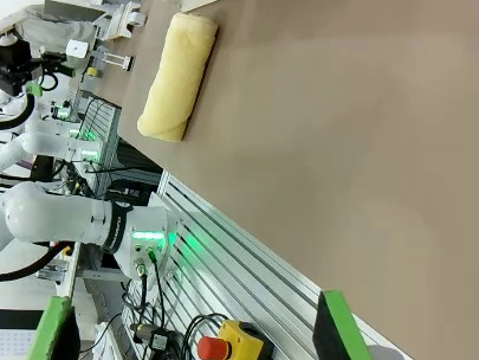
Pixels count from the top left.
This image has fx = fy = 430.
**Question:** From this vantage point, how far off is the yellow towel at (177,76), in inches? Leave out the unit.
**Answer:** 26.1

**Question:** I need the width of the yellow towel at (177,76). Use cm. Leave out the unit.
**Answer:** 7.5

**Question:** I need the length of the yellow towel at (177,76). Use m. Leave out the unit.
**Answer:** 0.208

